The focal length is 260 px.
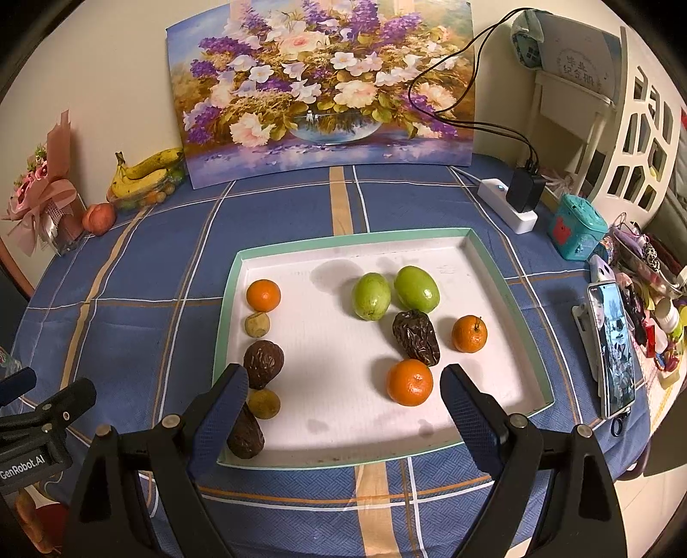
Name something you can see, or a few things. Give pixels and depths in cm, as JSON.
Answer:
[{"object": "small yellowish round fruit", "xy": [264, 403], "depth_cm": 18.8}, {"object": "tray", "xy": [494, 267], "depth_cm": 25.3}, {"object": "dark wrinkled date", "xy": [244, 432], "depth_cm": 16.7}]

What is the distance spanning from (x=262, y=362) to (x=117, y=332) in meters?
0.237

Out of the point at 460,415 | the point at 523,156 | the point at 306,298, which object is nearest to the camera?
the point at 460,415

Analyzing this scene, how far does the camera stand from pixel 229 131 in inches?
15.08

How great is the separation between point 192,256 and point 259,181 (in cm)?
19.7

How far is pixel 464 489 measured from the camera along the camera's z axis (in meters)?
0.149

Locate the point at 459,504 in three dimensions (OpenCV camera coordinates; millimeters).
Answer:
(92, 165, 142)

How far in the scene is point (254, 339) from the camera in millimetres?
244

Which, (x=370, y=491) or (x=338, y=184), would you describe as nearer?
(x=370, y=491)

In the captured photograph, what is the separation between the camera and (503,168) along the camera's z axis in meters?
0.470

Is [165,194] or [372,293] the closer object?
[372,293]

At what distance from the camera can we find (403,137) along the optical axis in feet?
1.357

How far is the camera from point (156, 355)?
23.5 cm

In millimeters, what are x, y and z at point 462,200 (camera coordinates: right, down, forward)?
(194, -152, 375)

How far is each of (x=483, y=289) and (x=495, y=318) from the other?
0.038m

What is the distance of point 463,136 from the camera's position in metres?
0.406

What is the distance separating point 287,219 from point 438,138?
330mm

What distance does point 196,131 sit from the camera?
369 millimetres
